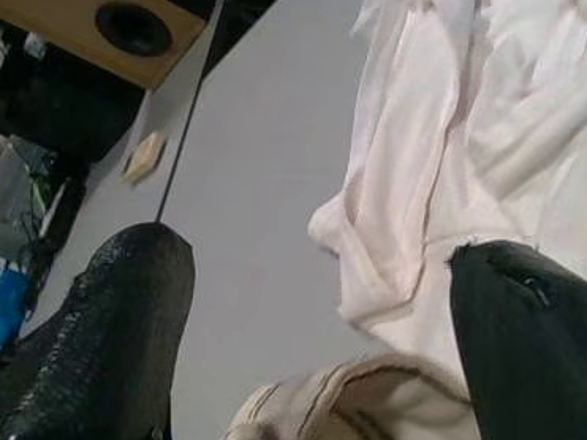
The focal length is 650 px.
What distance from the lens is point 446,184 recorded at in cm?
25.4

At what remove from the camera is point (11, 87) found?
3.630 ft

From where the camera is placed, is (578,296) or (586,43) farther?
(586,43)

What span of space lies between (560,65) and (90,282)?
0.621 ft

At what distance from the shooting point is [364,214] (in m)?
0.297

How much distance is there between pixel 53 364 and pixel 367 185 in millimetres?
247

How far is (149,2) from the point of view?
2.684 ft

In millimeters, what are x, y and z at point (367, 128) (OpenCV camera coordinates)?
(37, -46, 327)

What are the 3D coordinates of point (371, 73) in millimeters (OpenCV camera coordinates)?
(41, -78, 344)

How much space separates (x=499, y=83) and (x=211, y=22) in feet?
2.098

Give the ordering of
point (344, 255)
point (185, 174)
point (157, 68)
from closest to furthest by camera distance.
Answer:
point (344, 255), point (185, 174), point (157, 68)

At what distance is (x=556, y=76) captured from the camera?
0.710 feet

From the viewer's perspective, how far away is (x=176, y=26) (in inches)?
33.48

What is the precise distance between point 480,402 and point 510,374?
14mm

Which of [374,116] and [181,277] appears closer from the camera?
[181,277]

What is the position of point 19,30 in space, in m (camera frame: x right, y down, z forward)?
(-0.455, -0.314, 1.037)

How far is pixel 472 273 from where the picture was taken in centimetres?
9.7

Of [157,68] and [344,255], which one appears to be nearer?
[344,255]

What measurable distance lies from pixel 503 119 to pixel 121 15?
2.398 feet

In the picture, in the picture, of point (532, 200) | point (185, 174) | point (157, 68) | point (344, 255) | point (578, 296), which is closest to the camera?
point (578, 296)

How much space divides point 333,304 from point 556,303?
0.803ft

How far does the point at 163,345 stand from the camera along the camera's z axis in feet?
0.258

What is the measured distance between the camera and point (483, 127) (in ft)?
0.805
